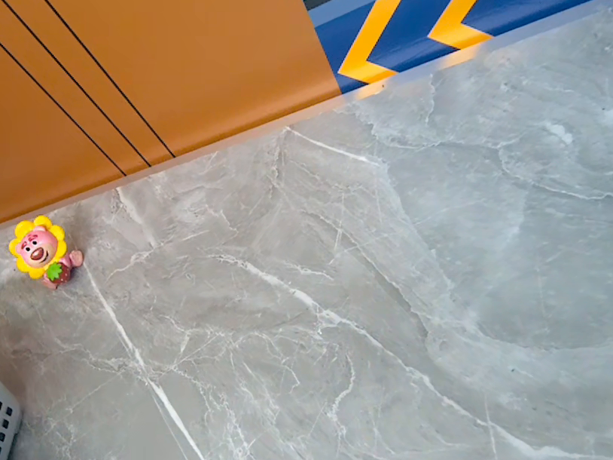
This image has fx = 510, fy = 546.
Operator: Would moving the small yellow-and-pink sunflower bear toy left or right bring it to the horizontal centre of the image?
Robot: right
Operator: I need to know whether the small yellow-and-pink sunflower bear toy is narrow enough for fingers that open to 50 mm. Is it?
Robot: nope
